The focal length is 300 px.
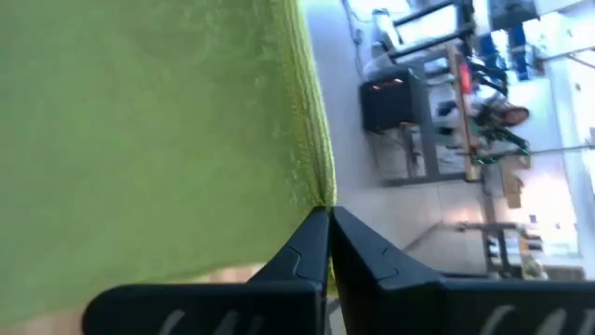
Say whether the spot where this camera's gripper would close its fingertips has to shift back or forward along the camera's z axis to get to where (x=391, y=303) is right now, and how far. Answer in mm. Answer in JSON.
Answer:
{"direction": "back", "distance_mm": 57}

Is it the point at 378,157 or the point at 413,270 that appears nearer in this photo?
the point at 413,270

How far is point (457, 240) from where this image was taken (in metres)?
4.116

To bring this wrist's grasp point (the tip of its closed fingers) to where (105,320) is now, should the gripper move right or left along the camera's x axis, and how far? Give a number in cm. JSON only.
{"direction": "left", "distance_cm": 3.4}

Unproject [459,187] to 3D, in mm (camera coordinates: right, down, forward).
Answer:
(2184, 252, 4060)

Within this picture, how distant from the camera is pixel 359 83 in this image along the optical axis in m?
3.162

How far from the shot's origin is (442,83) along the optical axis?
339.3cm

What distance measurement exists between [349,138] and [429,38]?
1.782m

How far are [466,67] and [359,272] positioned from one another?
3.748 metres

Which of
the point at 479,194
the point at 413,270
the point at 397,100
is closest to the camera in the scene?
the point at 413,270

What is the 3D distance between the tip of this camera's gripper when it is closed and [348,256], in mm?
31

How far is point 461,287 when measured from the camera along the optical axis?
0.035m

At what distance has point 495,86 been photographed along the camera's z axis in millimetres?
3537

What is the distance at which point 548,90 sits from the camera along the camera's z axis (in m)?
3.628

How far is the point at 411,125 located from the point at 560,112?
2.052 m

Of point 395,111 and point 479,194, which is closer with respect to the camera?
point 395,111

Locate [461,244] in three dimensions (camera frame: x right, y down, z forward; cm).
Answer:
(224.5, 103.6, 412.0)

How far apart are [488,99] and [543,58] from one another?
2.818 feet

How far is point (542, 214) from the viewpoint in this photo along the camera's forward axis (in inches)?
148.92

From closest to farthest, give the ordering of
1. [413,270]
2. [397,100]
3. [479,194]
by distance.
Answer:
[413,270] < [397,100] < [479,194]

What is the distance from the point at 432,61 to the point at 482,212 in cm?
210.8

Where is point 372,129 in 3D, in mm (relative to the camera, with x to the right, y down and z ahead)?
(801, -422, 3267)

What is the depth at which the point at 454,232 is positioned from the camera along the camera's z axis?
13.539 feet

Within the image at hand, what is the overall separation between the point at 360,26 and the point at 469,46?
4.209 feet

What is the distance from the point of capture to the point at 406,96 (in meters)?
3.098

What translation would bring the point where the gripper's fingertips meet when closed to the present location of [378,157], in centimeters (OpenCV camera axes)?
(87.4, -14.1, 320.8)
